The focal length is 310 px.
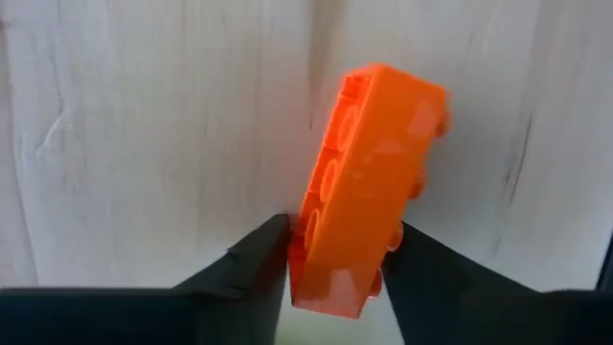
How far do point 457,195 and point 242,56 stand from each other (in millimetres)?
86

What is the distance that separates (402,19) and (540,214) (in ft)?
0.289

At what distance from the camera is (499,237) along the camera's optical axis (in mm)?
116

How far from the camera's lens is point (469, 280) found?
6.3 cm

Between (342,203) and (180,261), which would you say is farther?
(180,261)

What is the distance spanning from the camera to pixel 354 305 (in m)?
0.080

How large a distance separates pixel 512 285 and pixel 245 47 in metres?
0.090

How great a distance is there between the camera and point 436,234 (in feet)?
0.372

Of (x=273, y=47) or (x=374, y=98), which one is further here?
(x=273, y=47)

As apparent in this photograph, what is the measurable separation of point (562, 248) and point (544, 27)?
8.3cm

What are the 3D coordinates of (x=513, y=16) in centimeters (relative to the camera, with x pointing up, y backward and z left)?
(5.0, -9.6, -6.4)

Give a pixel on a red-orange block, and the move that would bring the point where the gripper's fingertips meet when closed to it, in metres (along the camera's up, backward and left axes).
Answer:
[369,193], offset (0.015, 0.036, -0.004)

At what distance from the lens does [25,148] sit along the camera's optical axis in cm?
9.4

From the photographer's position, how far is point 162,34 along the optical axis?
0.089 m

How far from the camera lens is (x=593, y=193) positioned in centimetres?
11.5

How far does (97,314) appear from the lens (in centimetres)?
3.4

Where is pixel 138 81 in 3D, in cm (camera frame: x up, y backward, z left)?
(2.8, -9.2, 5.1)
